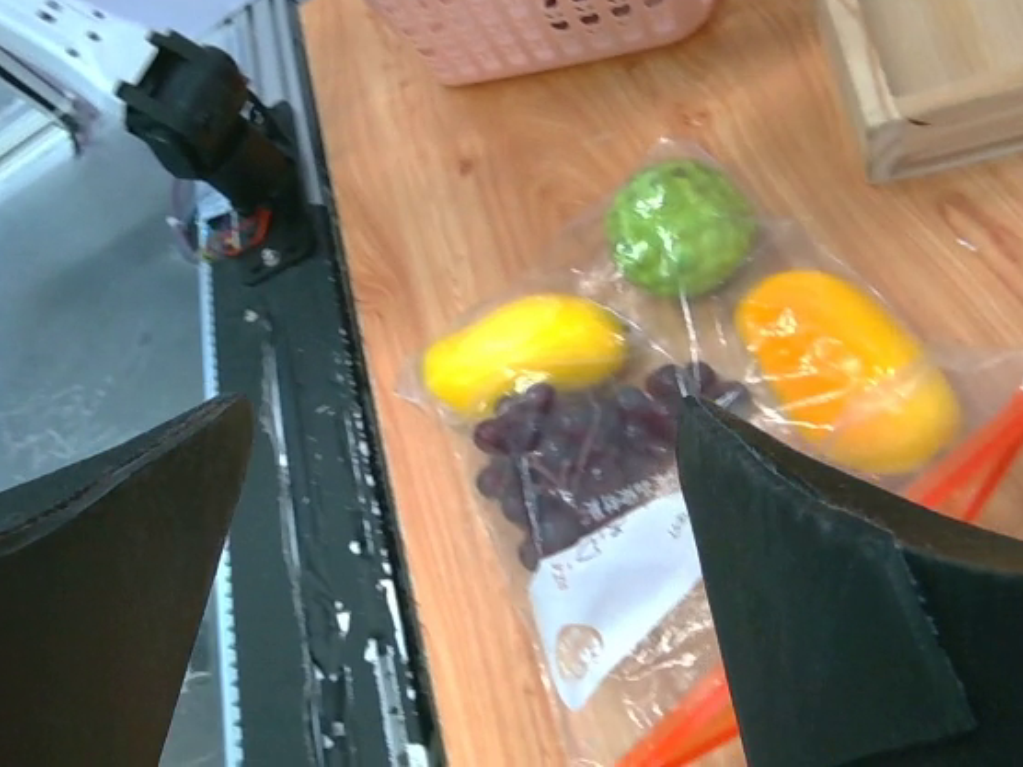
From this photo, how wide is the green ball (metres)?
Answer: 0.073 meters.
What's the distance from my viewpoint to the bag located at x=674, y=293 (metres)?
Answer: 0.378 meters.
